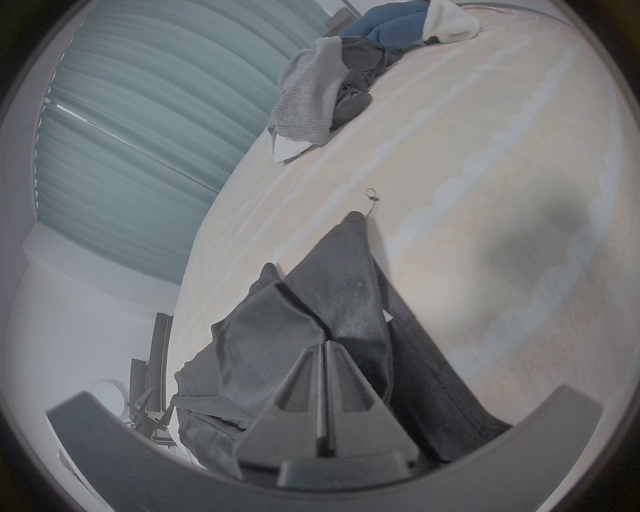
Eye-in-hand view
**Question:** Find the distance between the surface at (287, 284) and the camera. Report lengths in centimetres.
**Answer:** 14.7 centimetres

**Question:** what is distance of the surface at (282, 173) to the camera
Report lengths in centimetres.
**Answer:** 28.6 centimetres

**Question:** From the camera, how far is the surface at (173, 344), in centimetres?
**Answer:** 58.0 centimetres

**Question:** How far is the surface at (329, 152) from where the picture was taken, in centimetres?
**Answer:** 20.2 centimetres

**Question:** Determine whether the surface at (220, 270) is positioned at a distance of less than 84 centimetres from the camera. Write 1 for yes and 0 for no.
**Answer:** 1

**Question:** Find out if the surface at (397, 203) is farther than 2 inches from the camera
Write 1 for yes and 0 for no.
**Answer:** 1

